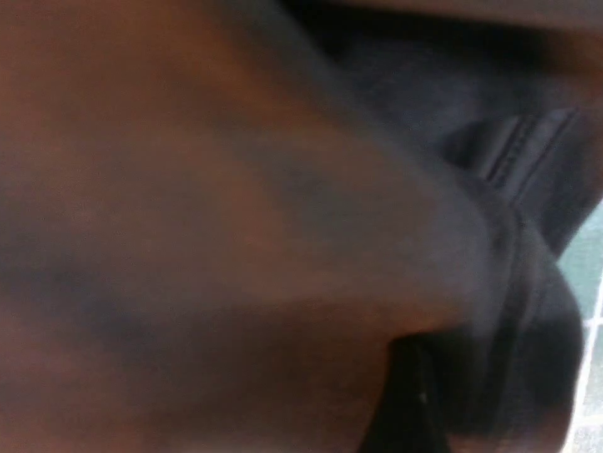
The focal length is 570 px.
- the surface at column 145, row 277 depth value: 0.123 m.
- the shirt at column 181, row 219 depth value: 0.118 m.
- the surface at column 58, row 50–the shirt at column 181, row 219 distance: 0.037 m.
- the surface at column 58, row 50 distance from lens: 0.104 m.
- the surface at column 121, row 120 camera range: 0.111 m.
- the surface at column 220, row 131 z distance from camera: 0.112 m.
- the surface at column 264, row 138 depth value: 0.112 m.
